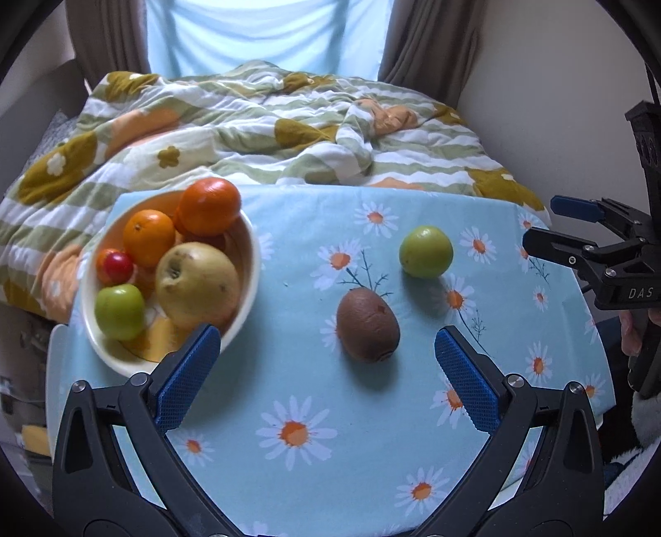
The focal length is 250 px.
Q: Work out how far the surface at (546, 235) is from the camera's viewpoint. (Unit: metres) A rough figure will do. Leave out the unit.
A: 0.11
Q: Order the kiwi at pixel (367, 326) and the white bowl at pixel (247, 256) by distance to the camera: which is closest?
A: kiwi
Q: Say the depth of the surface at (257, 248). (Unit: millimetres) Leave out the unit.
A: 216
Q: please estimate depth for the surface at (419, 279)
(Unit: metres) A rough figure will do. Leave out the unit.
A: 0.26
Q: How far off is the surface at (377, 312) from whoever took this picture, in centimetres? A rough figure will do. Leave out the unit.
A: 20
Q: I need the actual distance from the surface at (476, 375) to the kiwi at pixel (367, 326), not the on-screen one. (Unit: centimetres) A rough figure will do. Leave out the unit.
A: 12
